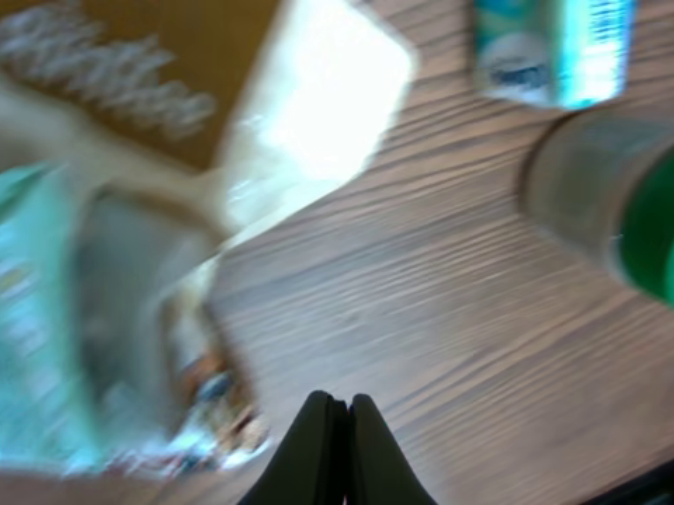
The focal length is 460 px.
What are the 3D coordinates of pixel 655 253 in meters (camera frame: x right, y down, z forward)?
(0.112, 0.000, 0.158)

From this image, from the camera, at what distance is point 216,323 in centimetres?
20.9

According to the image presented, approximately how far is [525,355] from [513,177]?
11.7cm

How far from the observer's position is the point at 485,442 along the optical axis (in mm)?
300

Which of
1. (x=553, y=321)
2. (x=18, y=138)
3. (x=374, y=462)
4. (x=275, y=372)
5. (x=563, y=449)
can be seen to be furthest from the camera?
(x=563, y=449)

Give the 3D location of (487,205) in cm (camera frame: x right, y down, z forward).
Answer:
(7.4, -2.3, 22.2)

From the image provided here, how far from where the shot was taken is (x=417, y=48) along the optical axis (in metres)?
0.181

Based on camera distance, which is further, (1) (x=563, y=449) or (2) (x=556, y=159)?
(1) (x=563, y=449)

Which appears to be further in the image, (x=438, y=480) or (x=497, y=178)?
(x=438, y=480)

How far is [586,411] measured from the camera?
31.7 cm

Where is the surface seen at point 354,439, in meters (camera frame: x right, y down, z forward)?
(0.003, 0.030, 0.072)

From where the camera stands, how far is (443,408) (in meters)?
0.275

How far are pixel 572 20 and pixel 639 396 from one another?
296 millimetres

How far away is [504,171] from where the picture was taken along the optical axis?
21.6 centimetres

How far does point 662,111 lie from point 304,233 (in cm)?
19.1

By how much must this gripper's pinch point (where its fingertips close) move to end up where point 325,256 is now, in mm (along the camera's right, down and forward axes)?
(-5, -32, 114)

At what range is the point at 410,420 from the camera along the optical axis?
0.891 ft

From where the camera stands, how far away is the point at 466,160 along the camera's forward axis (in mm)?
208

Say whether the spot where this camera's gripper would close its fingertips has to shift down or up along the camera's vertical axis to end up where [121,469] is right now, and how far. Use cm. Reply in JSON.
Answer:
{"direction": "down", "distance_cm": 7.6}

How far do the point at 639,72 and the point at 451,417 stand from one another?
0.212 m

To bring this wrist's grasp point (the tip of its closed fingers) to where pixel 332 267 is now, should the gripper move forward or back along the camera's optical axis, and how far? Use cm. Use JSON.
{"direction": "forward", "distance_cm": 11.8}

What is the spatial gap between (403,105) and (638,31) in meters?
0.117

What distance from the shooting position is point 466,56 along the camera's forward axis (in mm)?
188

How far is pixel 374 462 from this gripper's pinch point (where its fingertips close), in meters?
0.032

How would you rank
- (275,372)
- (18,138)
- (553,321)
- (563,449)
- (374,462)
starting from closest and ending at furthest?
1. (374,462)
2. (18,138)
3. (275,372)
4. (553,321)
5. (563,449)

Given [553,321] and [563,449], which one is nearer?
[553,321]
